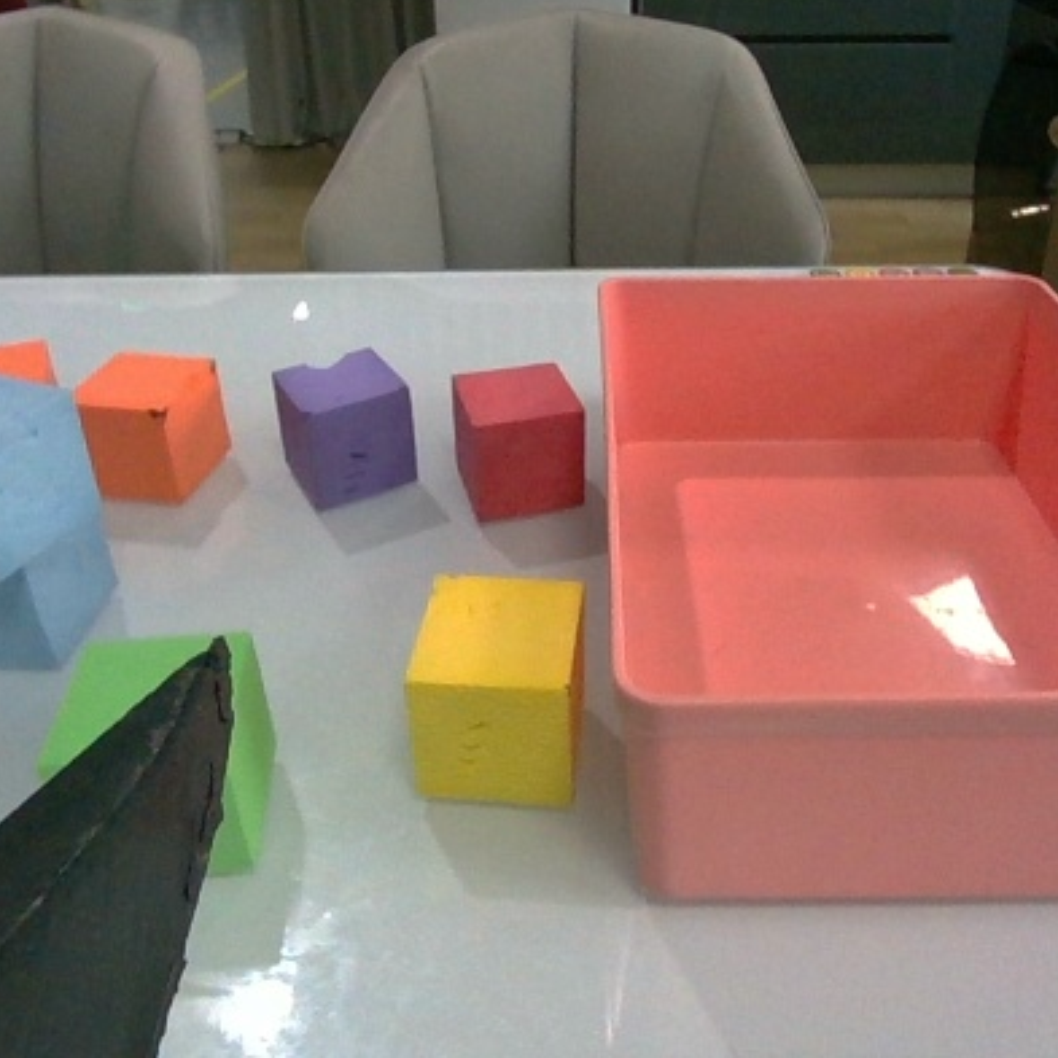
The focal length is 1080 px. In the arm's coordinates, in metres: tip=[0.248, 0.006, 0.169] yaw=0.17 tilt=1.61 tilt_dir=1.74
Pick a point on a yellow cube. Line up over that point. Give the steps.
Yellow cube: at (499, 685)
Going straight down, the gripper lands: below the picture
Error right in the picture ≈ -0.031 m
Error up in the picture ≈ 0.216 m
Picture right, in the arm's axes = (cos(yaw), sin(yaw)) = (cos(0.17), sin(0.17)) = (0.986, 0.169)
Picture up, in the arm's axes = (-sin(yaw), cos(yaw)) = (-0.169, 0.986)
Move = error right · picture right + error up · picture up = -0.031 · (0.986, 0.169) + 0.216 · (-0.169, 0.986) = (-0.067, 0.208) m
Target = tip + move = (0.248, 0.006) + (-0.067, 0.208) = (0.181, 0.214) m
Length of the move = √((-0.067)² + 0.208²) = 0.219 m
Lined up before moving (within 0.02 m)? 0.219 ≥ 0.02, so no
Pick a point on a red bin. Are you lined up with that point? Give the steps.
Red bin: at (895, 833)
Going straight down, the gripper lands: below the picture
Error right in the picture ≈ 0.098 m
Error up in the picture ≈ 0.167 m
Picture right, in the arm's axes = (cos(yaw), sin(yaw)) = (cos(0.17), sin(0.17)) = (0.986, 0.169)
Picture up, in the arm's axes = (-sin(yaw), cos(yaw)) = (-0.169, 0.986)
Move = error right · picture right + error up · picture up = 0.098 · (0.986, 0.169) + 0.167 · (-0.169, 0.986) = (0.068, 0.181) m
Target = tip + move = (0.248, 0.006) + (0.068, 0.181) = (0.316, 0.187) m
Length of the move = √(0.068² + 0.181²) = 0.193 m
Lined up (within 0.02 m)? 0.193 ≥ 0.02, so no
